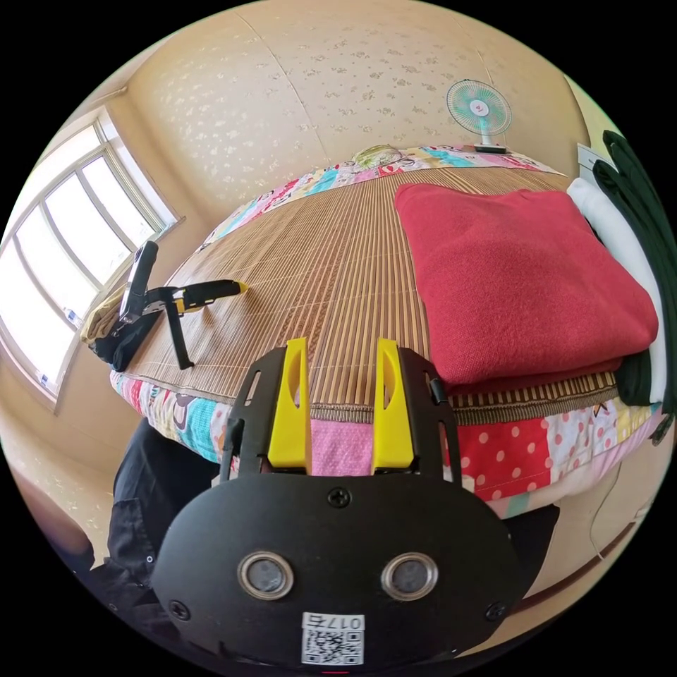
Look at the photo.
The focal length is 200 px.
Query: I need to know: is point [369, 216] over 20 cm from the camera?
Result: yes
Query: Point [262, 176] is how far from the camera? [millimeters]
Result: 1355 mm
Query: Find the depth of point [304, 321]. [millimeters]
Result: 282 mm
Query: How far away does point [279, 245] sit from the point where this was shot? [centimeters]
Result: 51.4 cm
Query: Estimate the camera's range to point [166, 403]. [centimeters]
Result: 30.2 cm
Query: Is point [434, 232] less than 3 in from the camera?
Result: no
